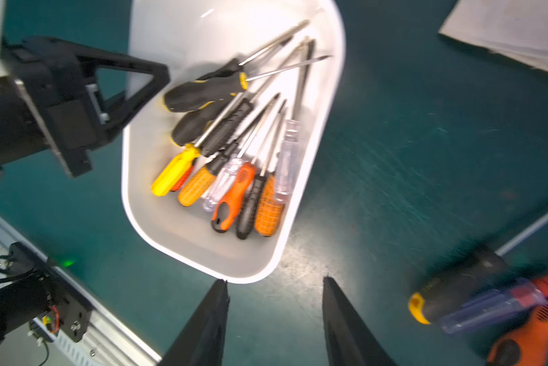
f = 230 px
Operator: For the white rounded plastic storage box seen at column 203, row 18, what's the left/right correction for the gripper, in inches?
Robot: 2.7in to the left
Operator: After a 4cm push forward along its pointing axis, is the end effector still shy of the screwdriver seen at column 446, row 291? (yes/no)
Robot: Yes
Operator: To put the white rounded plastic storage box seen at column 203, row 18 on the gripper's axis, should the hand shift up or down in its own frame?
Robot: Up
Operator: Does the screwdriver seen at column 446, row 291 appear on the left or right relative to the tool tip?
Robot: Right
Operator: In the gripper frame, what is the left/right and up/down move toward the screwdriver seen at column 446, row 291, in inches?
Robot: 6.0in to the right; 3.6in down
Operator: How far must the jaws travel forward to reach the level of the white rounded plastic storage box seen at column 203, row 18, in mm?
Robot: 193mm
